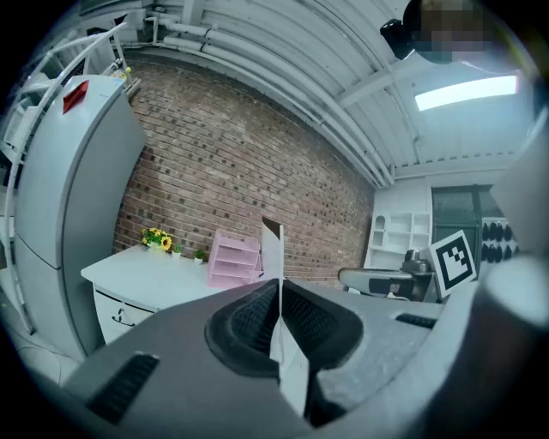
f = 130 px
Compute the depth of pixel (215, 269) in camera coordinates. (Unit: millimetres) about 615 millimetres
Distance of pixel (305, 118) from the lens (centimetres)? about 138.8 centimetres
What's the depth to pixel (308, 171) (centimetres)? about 139.0 centimetres
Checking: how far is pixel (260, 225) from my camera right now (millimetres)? about 1119 millimetres
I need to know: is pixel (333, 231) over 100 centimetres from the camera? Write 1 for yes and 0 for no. 1
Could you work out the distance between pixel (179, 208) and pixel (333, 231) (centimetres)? about 167.4 centimetres
